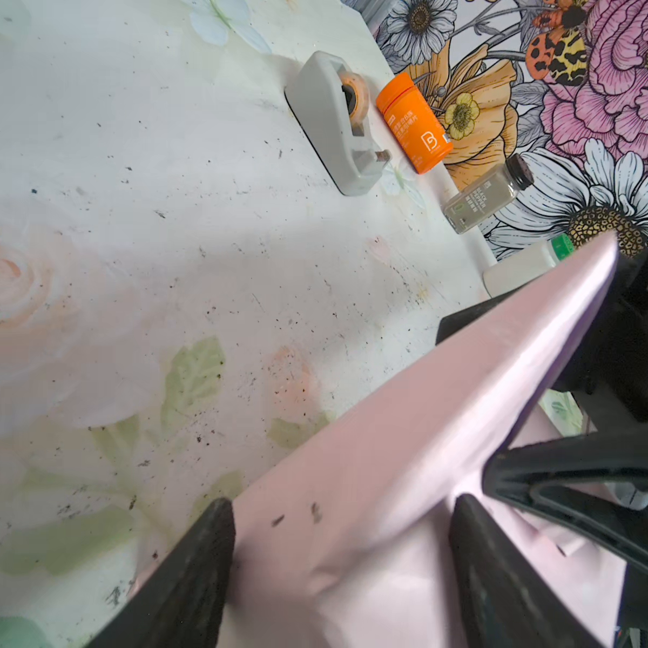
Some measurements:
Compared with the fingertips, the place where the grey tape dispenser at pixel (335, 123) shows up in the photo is higher.
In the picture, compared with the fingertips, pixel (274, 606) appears lower.
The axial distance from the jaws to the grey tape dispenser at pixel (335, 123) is 313 millimeters.
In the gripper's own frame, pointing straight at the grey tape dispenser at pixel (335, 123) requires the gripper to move up.
